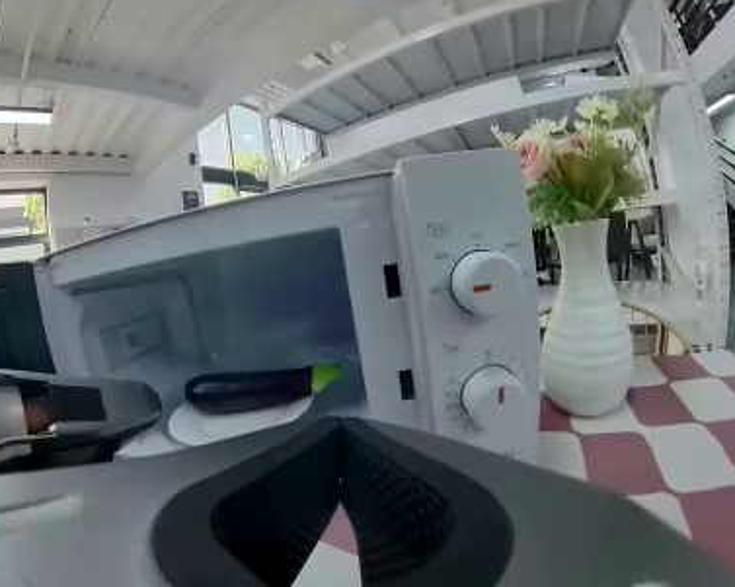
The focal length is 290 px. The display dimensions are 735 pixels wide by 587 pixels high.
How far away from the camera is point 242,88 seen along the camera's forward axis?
2.159m

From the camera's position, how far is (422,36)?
1007 millimetres

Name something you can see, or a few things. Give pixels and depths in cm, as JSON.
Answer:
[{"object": "white plate", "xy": [193, 422], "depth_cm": 24.8}]

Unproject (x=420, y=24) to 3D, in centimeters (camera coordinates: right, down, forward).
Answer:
(54.2, -252.7, 216.9)

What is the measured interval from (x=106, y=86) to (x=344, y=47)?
2.228 m

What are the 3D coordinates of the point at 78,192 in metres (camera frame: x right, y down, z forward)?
(-3.508, -1.212, 2.540)

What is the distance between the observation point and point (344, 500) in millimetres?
102

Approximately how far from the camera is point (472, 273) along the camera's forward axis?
0.160m

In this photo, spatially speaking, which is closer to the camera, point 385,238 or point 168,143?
point 385,238

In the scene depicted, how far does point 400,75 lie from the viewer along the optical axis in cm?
130.0

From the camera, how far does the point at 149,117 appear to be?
8.049ft

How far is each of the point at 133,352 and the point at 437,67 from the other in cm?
168.2

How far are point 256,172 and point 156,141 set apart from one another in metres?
1.852

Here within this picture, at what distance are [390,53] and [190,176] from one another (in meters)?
4.014

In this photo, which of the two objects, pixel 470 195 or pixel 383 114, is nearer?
pixel 470 195

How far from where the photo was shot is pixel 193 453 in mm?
71

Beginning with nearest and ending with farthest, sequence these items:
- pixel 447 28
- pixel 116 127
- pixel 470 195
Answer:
pixel 470 195 → pixel 447 28 → pixel 116 127

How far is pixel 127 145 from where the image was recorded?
2809 millimetres
